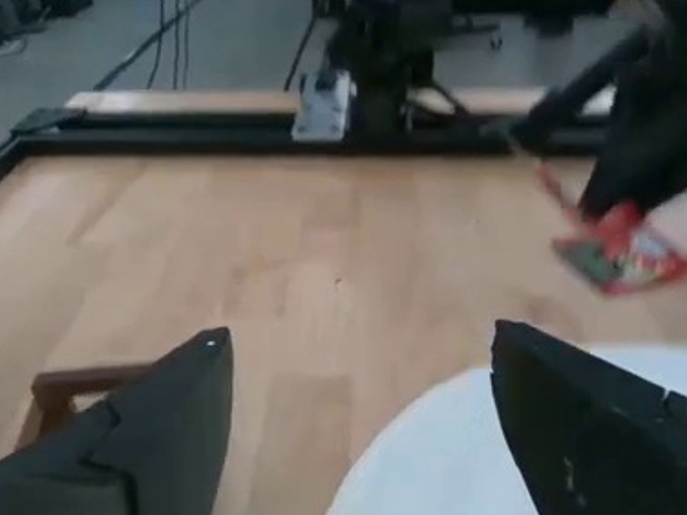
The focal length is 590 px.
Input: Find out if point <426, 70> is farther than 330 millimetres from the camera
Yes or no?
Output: Yes.
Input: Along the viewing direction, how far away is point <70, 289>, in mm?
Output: 409 millimetres.
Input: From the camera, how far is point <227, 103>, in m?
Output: 0.661 metres.
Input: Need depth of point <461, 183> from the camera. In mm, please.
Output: 527 millimetres.
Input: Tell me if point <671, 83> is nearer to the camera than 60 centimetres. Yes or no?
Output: Yes.
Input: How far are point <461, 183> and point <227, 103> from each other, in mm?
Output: 293 millimetres.
